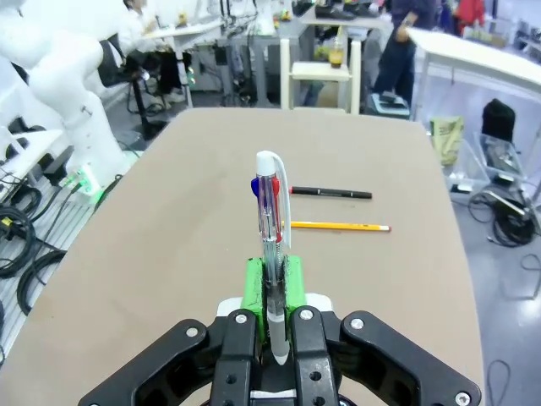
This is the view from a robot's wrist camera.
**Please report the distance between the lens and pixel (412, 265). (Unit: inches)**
14.5 inches

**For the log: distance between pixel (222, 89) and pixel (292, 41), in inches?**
28.6 inches

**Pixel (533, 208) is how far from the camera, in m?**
1.414 meters

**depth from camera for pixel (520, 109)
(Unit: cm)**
264.5 centimeters

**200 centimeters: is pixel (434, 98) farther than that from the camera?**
yep

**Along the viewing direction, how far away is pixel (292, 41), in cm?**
195.8 centimeters

